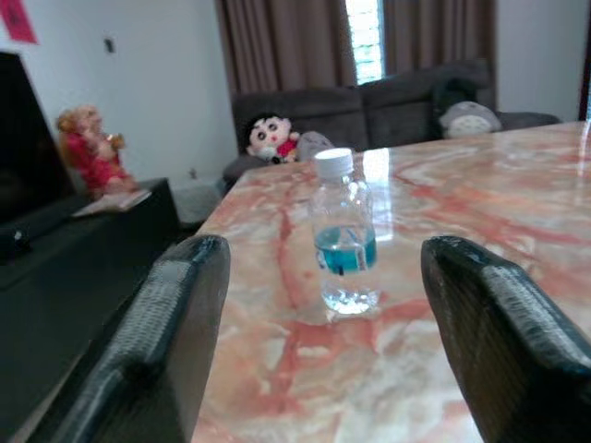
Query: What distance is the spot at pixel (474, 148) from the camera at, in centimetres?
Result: 80.3cm.
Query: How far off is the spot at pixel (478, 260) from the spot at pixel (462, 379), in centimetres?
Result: 2.6cm.
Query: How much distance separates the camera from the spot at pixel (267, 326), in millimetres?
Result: 328mm.
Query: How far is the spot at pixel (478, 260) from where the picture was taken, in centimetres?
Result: 7.7cm.
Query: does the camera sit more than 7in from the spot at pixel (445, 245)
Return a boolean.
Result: False
